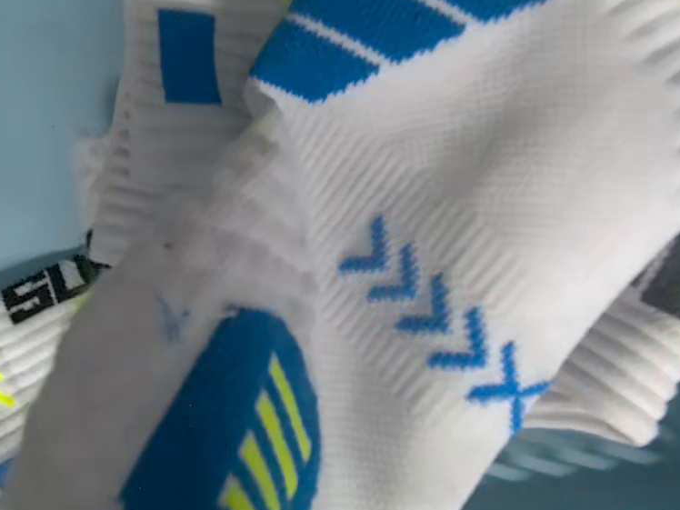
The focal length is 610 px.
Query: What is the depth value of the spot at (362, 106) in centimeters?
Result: 12.9 cm
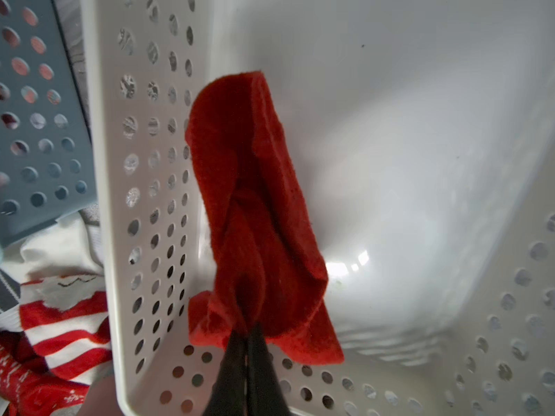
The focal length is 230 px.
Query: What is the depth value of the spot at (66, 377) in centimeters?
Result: 18.5 cm
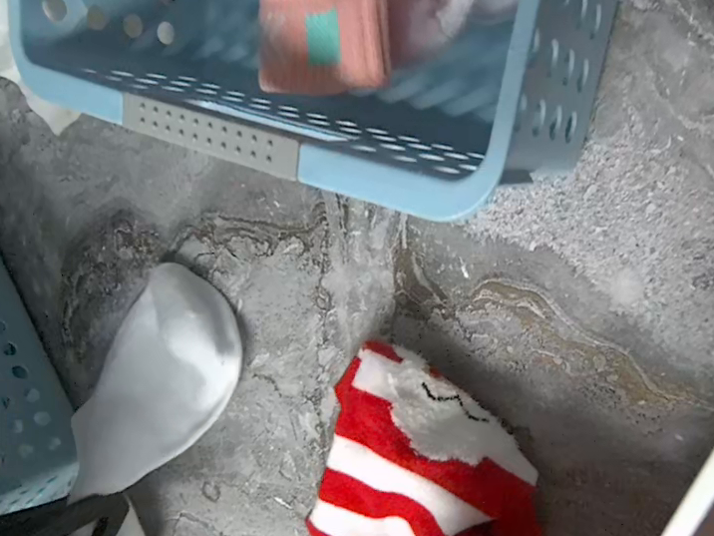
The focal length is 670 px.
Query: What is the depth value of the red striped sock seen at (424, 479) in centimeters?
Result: 24.3 cm
